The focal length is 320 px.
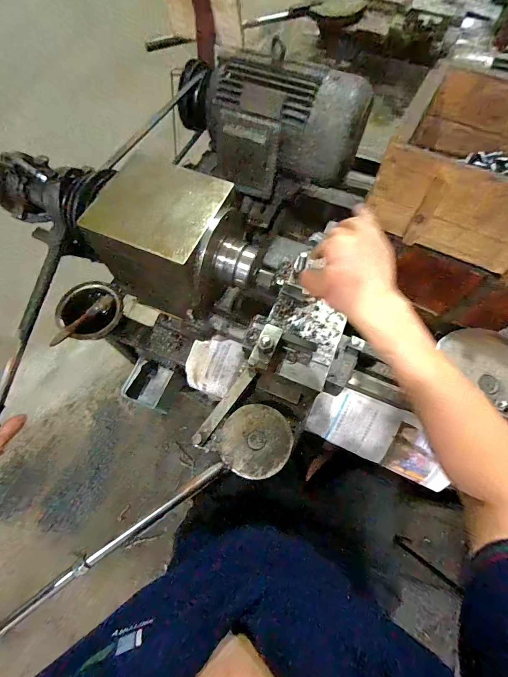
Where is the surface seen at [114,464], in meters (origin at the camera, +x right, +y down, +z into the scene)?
(-0.552, 0.498, 1.279)

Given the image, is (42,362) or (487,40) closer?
(487,40)

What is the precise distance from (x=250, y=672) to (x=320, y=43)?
1593 millimetres

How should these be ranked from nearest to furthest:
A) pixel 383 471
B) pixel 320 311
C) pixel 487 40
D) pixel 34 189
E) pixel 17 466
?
pixel 320 311
pixel 34 189
pixel 383 471
pixel 487 40
pixel 17 466

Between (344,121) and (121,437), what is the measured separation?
1.353m

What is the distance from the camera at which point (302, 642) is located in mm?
348

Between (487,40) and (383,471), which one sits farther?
(487,40)

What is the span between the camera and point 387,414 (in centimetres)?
59.4

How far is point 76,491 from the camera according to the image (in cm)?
123.5

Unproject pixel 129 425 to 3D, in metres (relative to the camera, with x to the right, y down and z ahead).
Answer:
(-0.536, 0.374, 1.391)

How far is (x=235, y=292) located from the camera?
634mm

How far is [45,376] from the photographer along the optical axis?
4.488 feet

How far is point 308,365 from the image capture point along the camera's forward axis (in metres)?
0.469

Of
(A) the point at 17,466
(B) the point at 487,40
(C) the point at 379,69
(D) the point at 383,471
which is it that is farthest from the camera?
(A) the point at 17,466

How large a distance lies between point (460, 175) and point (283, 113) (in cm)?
34.4

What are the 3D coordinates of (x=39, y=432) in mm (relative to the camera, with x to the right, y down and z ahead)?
(-898, 395, 1357)

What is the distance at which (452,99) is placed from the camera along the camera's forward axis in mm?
573

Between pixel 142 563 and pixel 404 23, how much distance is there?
57.91 inches

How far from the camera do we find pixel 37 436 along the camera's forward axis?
1356 millimetres

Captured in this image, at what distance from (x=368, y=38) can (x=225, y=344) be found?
1150 mm

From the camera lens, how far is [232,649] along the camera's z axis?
0.214 metres

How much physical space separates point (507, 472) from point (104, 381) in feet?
4.912

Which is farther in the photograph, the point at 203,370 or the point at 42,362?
the point at 42,362
